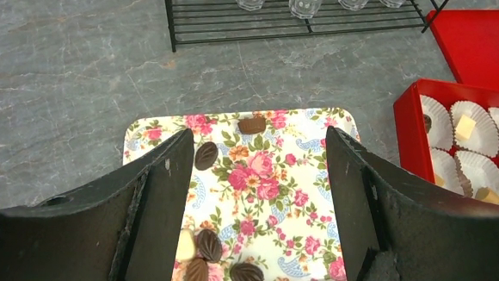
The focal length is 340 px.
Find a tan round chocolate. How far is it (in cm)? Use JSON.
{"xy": [195, 278], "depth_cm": 34.3}
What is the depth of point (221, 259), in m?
0.362
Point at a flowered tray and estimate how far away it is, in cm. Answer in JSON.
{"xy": [264, 196], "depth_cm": 40.2}
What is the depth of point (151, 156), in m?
0.108
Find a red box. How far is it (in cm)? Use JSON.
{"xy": [415, 161], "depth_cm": 41.5}
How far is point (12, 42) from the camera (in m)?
0.468
